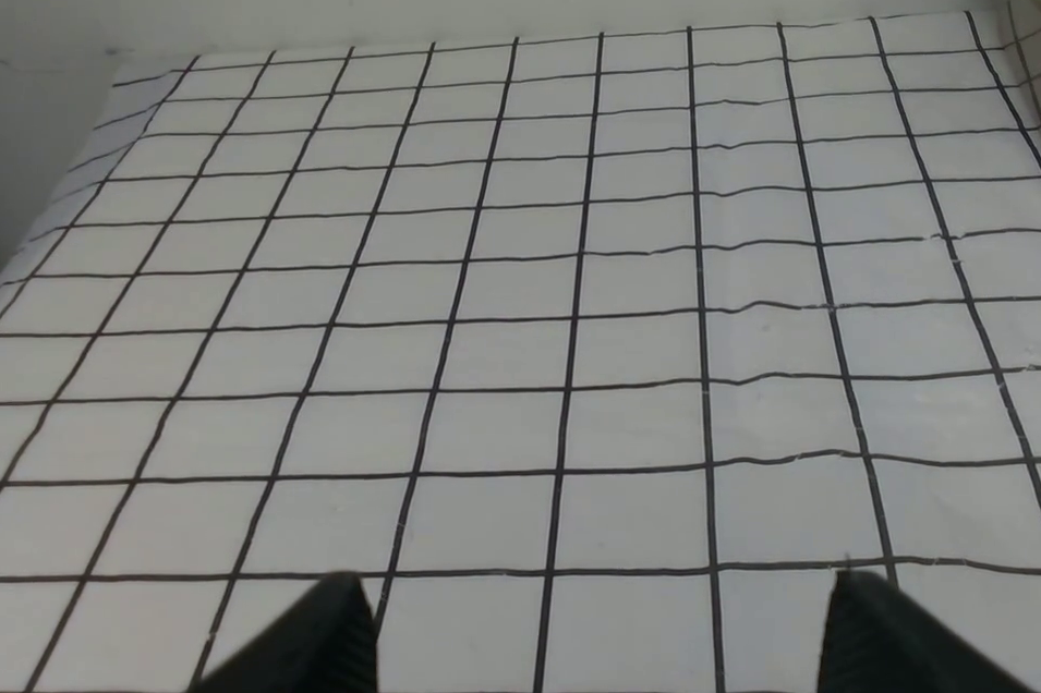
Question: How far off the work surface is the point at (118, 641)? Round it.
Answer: 0 inches

